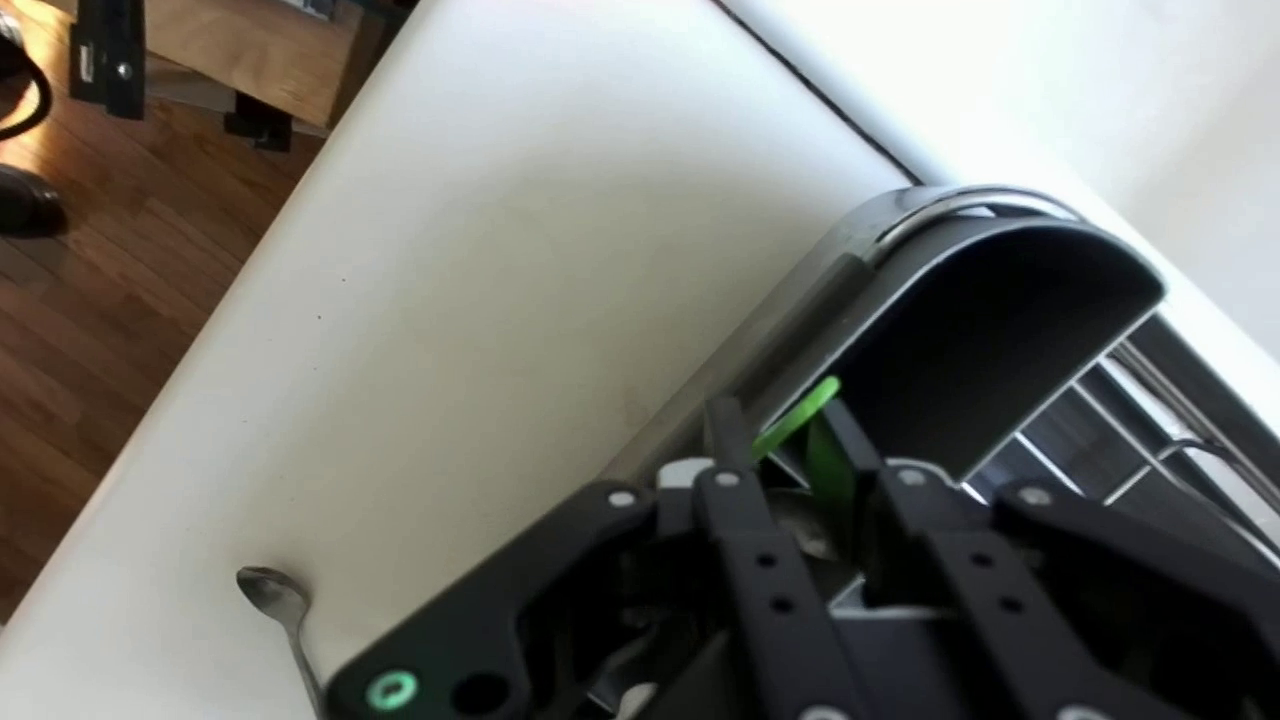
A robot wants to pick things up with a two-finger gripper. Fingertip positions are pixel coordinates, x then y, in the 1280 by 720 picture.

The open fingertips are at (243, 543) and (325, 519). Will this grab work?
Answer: No

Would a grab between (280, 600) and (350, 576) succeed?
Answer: No

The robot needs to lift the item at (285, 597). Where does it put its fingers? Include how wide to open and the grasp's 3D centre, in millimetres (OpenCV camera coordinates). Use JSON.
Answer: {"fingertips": [[233, 595], [312, 570]], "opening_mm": 47, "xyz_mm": [-197, 116, 389]}

